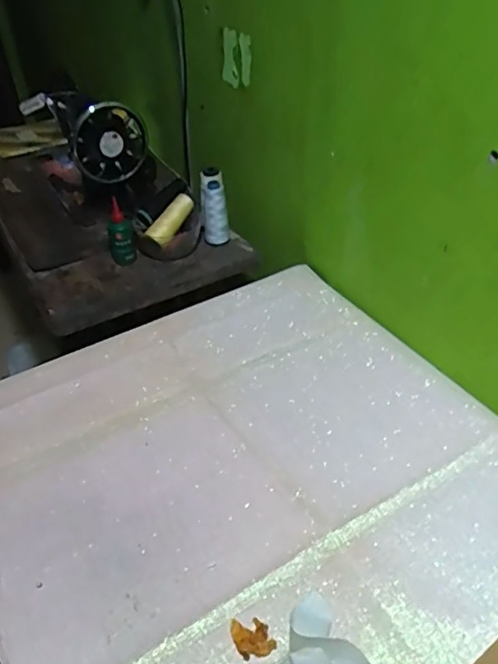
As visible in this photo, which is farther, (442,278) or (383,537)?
(442,278)

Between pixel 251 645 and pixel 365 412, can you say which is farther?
pixel 365 412

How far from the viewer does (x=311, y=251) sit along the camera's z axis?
0.909m

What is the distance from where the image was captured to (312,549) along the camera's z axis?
55.4 centimetres

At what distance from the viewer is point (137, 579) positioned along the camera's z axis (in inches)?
21.02

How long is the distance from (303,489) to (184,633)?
19.9 centimetres

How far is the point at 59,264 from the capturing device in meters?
0.971

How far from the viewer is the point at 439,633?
48.9 cm

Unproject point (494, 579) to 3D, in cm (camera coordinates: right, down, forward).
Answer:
(23.6, 23.8, 52.4)

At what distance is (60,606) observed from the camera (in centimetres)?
51.1

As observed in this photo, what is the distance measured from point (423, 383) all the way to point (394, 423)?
0.077 meters

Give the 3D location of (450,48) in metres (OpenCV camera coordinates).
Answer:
(0.198, -0.279, 0.559)

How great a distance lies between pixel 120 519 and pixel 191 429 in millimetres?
140

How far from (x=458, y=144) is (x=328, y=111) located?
23.2 centimetres

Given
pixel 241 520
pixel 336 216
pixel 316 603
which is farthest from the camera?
pixel 336 216

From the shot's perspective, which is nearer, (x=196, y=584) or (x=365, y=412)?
(x=196, y=584)

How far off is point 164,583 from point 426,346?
45.8 cm

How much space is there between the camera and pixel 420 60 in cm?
59.7

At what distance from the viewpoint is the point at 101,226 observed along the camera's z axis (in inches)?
39.68

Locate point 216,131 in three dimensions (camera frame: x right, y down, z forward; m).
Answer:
(-0.061, -0.372, 1.022)

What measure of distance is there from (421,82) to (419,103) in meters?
0.021

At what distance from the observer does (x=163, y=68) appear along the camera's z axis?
1.147 m

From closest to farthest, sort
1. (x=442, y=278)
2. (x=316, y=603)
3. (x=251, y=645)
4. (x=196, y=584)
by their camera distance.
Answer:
(x=316, y=603) < (x=251, y=645) < (x=196, y=584) < (x=442, y=278)
